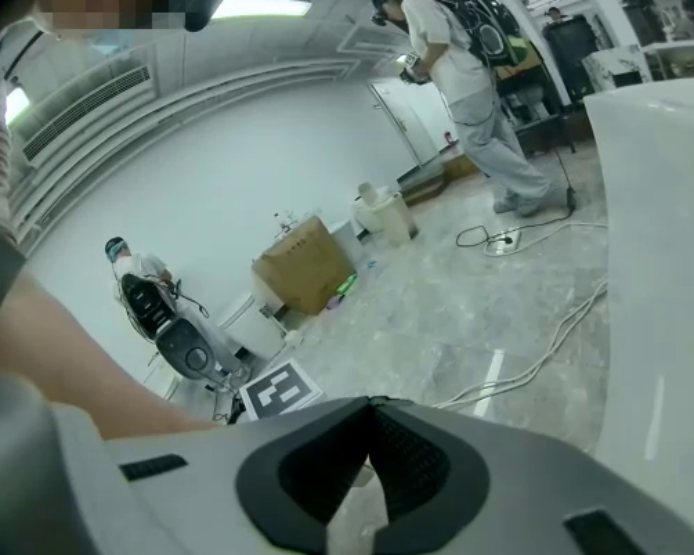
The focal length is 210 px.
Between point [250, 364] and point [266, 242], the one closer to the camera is point [250, 364].
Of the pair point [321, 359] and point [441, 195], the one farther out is point [441, 195].
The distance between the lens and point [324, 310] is 1.68 m.
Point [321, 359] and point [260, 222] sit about 1.73 m from each other.
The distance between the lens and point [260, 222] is 2.22 m.
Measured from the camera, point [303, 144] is 2.50 m away.
